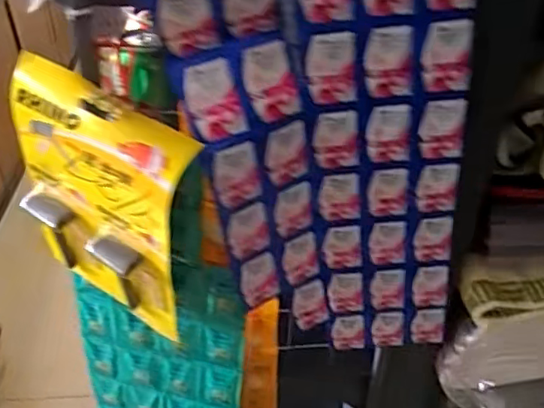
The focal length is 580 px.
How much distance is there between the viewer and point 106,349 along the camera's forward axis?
2.230 ft

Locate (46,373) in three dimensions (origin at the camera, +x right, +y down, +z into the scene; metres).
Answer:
(-0.642, 0.483, 1.724)

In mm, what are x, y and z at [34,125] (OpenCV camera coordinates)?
(-197, -66, 492)

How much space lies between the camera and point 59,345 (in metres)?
1.760

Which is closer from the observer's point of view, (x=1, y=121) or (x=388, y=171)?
(x=388, y=171)

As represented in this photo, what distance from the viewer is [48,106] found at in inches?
18.86

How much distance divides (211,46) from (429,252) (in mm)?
319

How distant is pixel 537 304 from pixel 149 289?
0.414m

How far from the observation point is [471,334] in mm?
663

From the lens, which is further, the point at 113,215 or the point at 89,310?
the point at 89,310

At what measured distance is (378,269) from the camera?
0.622 m

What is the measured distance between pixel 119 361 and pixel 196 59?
39.2cm

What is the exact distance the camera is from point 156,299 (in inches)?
20.95

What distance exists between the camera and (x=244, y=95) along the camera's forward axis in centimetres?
46.1

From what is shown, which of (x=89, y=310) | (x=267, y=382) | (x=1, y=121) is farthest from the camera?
(x=1, y=121)

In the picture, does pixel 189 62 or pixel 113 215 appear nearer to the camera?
pixel 189 62

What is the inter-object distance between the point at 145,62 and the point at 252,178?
0.171 metres

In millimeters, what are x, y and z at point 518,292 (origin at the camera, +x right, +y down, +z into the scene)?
(278, 100, 633)

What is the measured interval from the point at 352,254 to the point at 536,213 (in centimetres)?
19.9

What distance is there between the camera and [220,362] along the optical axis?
65.2 cm

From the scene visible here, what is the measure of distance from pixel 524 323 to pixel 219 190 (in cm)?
38.8

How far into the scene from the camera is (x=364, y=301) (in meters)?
0.652

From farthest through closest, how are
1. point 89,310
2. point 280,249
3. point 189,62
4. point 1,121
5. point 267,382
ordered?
point 1,121, point 267,382, point 89,310, point 280,249, point 189,62
